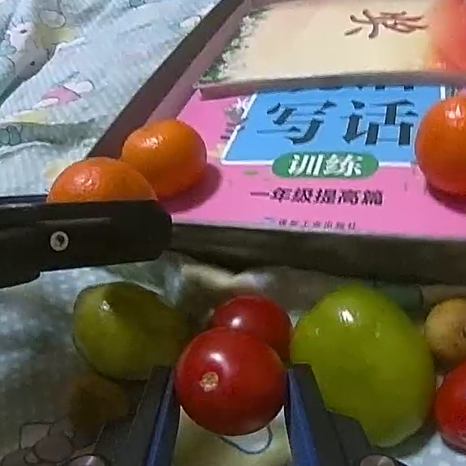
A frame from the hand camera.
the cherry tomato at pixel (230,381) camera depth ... 105 millimetres
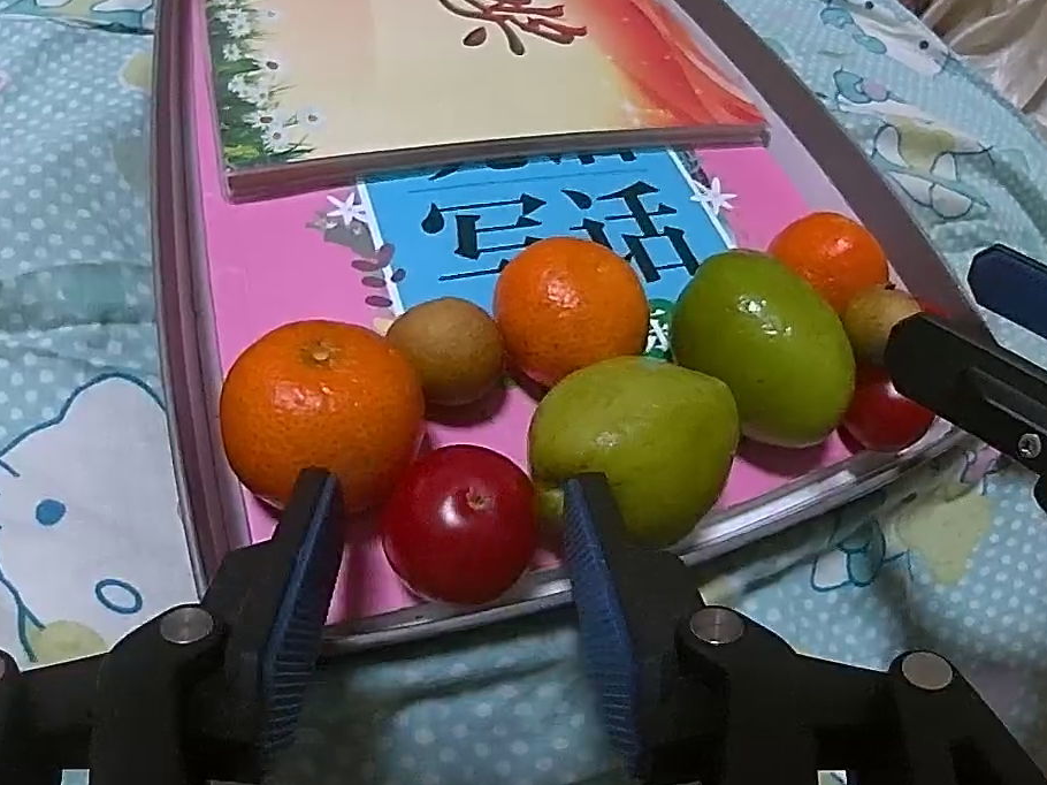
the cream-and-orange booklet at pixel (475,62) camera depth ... 241 millimetres
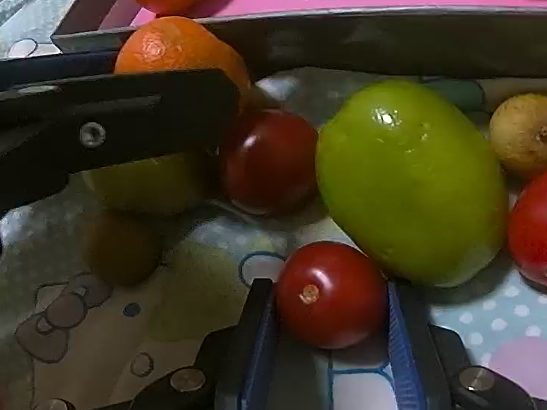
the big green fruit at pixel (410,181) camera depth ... 99 millimetres
